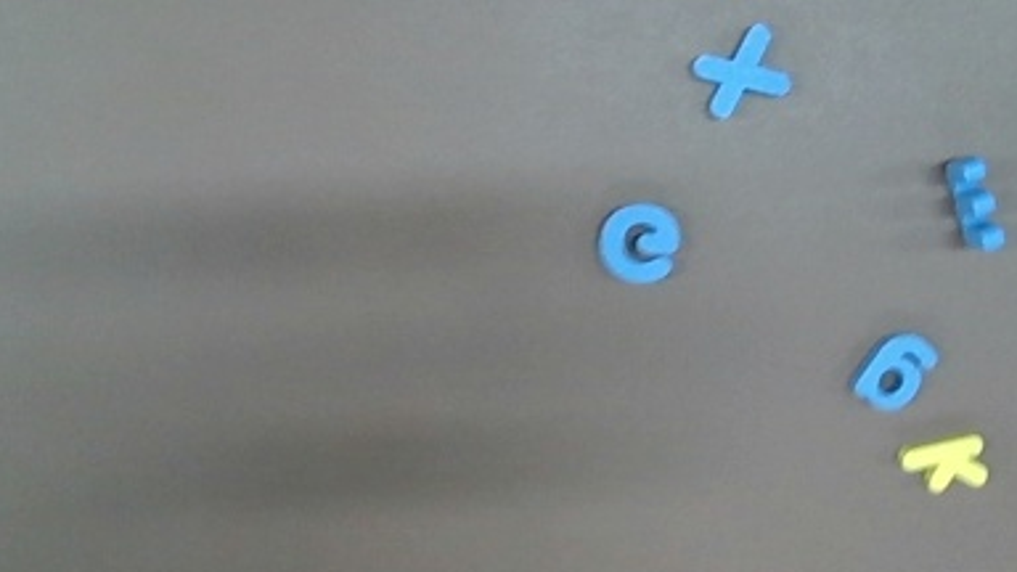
The blue c-shaped letter at x=636, y=234 measures 3.3cm across.
The blue c-shaped letter at x=636, y=234 appears at a camera distance of 42.1cm.
